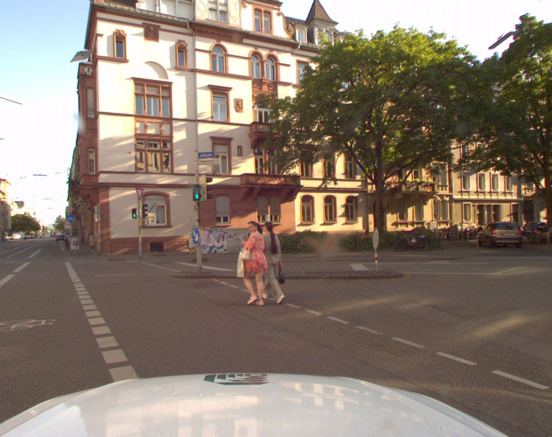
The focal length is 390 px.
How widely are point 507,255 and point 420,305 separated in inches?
577

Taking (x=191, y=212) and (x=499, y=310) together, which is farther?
(x=191, y=212)

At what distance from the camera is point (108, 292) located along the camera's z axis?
936 centimetres

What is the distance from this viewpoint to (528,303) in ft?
27.2

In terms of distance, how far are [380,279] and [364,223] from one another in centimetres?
2629

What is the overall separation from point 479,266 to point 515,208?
39.3 metres

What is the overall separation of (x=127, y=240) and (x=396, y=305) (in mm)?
22149

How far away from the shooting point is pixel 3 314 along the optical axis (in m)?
6.77

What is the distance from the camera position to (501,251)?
2226 cm

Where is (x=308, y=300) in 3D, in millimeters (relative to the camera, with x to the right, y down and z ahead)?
(617, 1701, 8238)

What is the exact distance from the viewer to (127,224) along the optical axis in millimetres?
26138

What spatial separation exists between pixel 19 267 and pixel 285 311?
16.0 m

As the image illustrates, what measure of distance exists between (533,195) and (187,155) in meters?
43.0

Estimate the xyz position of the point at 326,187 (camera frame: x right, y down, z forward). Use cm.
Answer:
(340, -220, 2859)

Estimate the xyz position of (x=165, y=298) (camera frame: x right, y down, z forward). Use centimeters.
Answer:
(-254, 178, 852)

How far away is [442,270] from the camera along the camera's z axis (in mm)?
13587

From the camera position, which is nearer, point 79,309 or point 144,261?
point 79,309

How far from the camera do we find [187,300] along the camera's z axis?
332 inches

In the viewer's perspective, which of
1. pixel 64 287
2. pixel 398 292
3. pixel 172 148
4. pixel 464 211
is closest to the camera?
pixel 398 292

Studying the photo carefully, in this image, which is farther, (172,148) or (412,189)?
(412,189)

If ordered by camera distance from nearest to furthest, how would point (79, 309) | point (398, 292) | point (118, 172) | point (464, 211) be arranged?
point (79, 309) → point (398, 292) → point (118, 172) → point (464, 211)

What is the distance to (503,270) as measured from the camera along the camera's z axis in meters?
13.8

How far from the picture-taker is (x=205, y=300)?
27.4 ft
